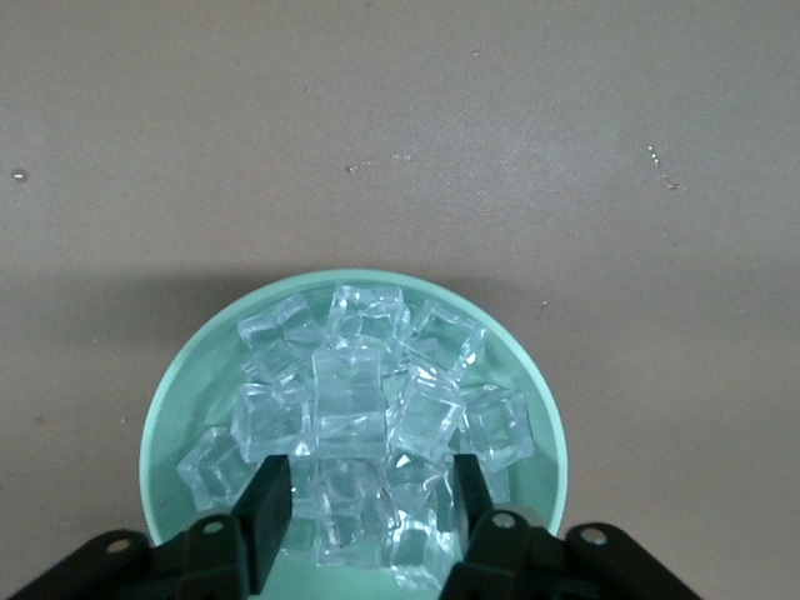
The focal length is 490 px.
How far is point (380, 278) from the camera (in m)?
0.151
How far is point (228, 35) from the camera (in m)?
0.182
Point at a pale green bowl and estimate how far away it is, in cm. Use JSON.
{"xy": [193, 400], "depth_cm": 15.7}
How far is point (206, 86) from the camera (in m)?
0.184
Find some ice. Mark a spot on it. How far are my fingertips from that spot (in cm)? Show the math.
Where the fingertips would meet: at (370, 478), depth ≈ 16.4 cm
Ice: at (215, 471), depth ≈ 16.4 cm
Forward = object depth - fingertip depth = 16.4 - 16.4 = 0.0 cm
Right of the fingertips ≈ -5.3 cm
Down from the fingertips ≈ -0.2 cm
Distance = sqrt(forward^2 + right^2 + down^2) = sqrt(0.0^2 + (-5.3)^2 + (-0.2)^2) = 5.3 cm
